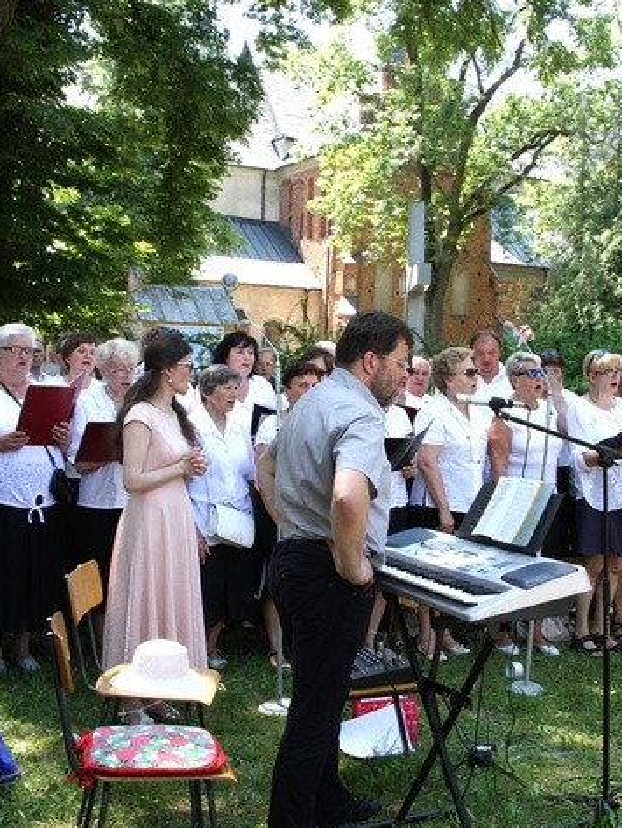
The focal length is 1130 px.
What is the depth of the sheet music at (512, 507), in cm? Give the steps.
Endpoints: (527, 478), (498, 543)
Physical span ≈ 29.3 cm
Span in the image = √((527 − 498)² + (543 − 478)²) = 71 px
Depth = focal length × physical span / span in the image = 1130 × 29.3 / 71 = 466.3 cm
